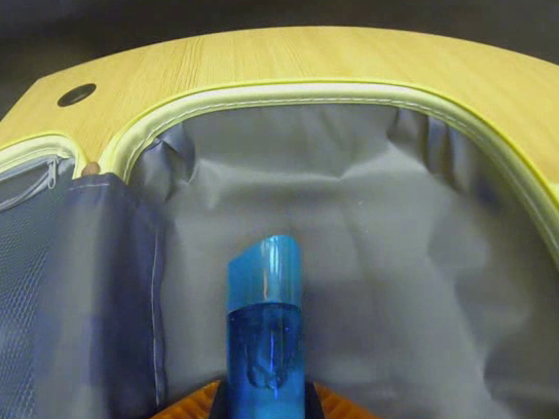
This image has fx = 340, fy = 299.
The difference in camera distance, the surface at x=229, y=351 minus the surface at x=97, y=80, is -26.5 cm.
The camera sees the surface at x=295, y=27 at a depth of 46.8 cm.
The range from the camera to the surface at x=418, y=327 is 15.4 cm.
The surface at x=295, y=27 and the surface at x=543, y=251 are 50.8 cm apart.
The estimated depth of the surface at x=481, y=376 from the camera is 13.0 cm.
